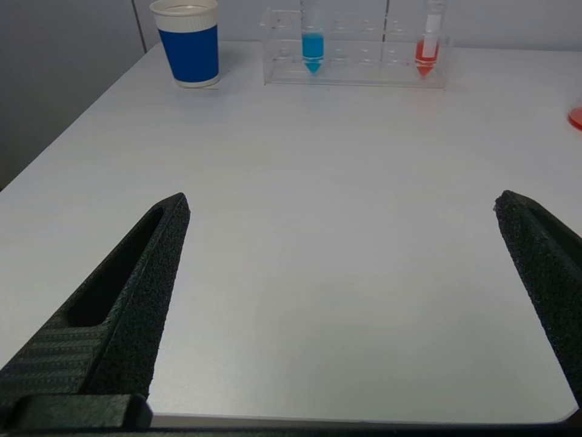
- point x=422, y=360 depth (millimetres): 225
- depth separation point x=517, y=168 to point x=557, y=51 (millimetres): 247
- deeper of point x=575, y=166 and point x=273, y=22: point x=273, y=22
- depth reading for point x=410, y=152 (millimetres): 389
- point x=570, y=145 depth (millimetres): 393
- direct distance point x=517, y=168–point x=273, y=22 (millimetres): 450
